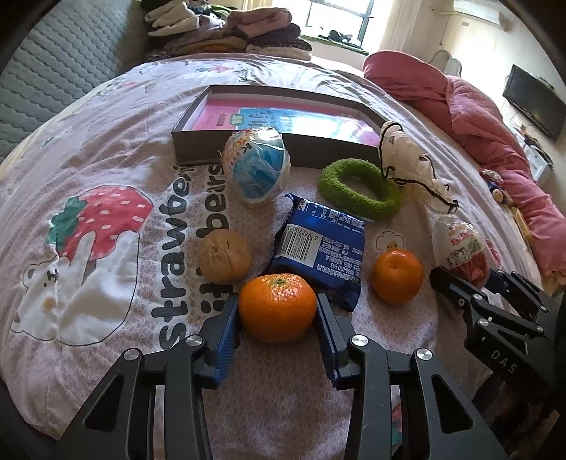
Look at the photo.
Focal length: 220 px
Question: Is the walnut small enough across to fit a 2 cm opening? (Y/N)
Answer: N

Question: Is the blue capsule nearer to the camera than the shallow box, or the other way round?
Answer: The blue capsule

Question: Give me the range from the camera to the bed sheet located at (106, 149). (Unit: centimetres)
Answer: 19.5 cm

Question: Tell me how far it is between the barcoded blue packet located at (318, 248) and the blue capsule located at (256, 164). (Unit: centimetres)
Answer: 6.5 cm

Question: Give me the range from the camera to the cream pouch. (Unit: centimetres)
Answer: 14.9 cm

